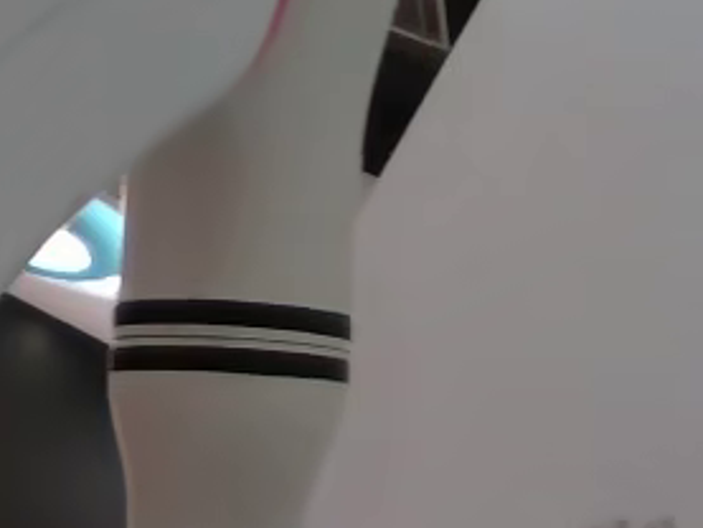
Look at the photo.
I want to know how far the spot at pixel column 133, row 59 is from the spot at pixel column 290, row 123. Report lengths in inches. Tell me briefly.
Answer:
approx 4.5 inches
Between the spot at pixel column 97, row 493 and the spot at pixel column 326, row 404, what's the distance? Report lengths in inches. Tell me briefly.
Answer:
Straight line: 186.8 inches.
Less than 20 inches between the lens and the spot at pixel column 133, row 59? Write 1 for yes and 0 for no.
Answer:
1
